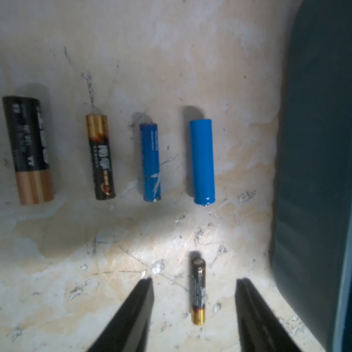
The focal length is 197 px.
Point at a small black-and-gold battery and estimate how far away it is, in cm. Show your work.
Location: (197, 292)
Opposite edges: (197, 256), (197, 325)
Size in the image = 325 - 256 = 69 px
Physical size ~ 4.6 cm
Distance from the camera = focal length * physical size / size in the image = 197 * 4.6 / 69 = 13.1 cm
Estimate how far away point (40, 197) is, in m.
0.098
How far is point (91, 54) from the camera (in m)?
0.105
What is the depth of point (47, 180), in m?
0.100
